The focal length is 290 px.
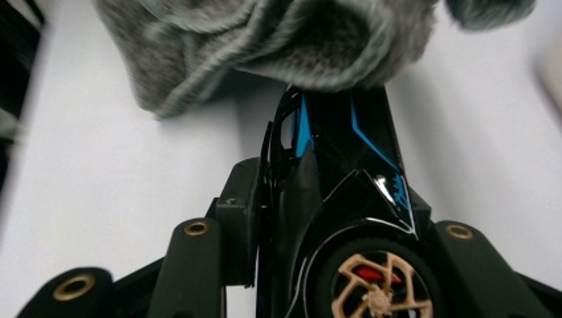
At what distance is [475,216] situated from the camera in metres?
0.142

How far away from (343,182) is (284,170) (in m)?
0.024

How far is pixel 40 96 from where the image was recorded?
7.06 inches

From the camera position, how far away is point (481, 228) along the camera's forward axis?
13.9cm

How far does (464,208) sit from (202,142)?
0.467ft

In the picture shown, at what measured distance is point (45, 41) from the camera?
20.0 cm

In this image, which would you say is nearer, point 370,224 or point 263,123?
point 370,224

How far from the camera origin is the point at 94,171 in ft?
0.513

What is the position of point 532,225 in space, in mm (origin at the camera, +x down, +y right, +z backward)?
(33, 122, -139)

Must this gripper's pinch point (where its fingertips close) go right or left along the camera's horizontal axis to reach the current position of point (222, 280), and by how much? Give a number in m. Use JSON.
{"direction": "left", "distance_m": 0.019}

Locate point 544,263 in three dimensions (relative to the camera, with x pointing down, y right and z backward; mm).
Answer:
(48, 121, -132)

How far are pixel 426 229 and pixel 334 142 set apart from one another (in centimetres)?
3.1

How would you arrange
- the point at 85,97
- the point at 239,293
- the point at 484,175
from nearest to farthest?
1. the point at 239,293
2. the point at 484,175
3. the point at 85,97

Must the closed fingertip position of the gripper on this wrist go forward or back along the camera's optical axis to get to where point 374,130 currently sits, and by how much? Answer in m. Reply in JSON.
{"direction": "back", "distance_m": 0.032}

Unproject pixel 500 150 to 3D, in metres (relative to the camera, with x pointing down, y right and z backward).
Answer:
(-0.005, 0.121, -0.158)

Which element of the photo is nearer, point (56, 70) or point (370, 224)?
point (370, 224)

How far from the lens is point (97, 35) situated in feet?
0.662

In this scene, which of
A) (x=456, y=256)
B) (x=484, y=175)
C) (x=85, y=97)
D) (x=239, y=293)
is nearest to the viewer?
(x=456, y=256)

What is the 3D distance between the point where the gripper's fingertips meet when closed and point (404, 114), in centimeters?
9.2

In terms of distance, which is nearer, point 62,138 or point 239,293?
point 239,293

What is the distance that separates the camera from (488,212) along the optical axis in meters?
0.143

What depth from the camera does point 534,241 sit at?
0.446 ft

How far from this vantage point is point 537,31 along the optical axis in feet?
0.645

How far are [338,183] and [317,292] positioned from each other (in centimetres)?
2.6

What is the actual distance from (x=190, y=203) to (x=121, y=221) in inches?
1.38

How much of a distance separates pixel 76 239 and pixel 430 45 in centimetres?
23.7

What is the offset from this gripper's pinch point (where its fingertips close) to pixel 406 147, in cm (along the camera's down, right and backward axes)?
(-1.3, 6.1, -4.7)
